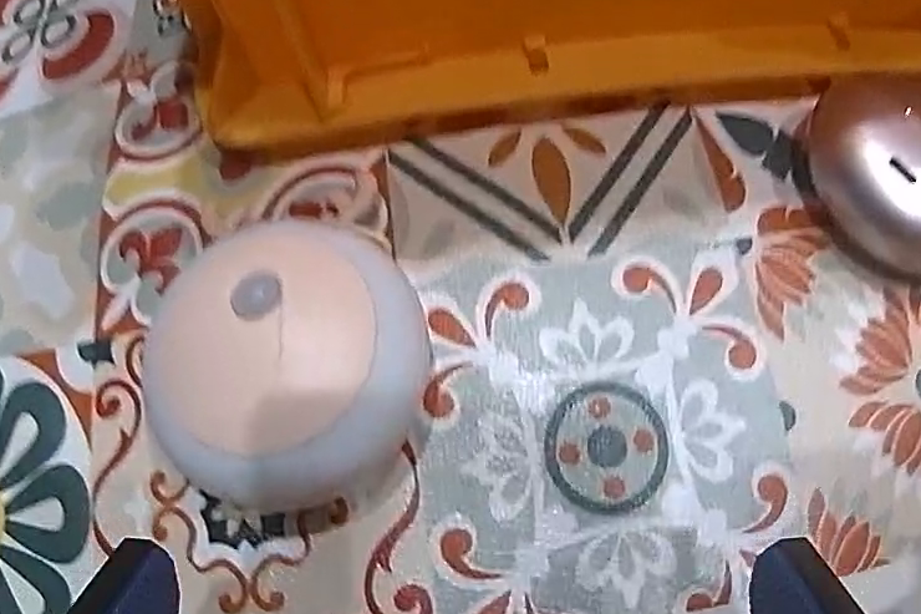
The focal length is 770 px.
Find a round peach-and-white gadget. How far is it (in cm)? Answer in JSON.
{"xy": [284, 379], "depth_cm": 16.3}
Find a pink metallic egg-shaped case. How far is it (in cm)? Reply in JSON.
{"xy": [906, 196], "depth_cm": 17.0}
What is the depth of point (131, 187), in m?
0.224
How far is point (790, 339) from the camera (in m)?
0.188
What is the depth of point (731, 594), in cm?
16.8
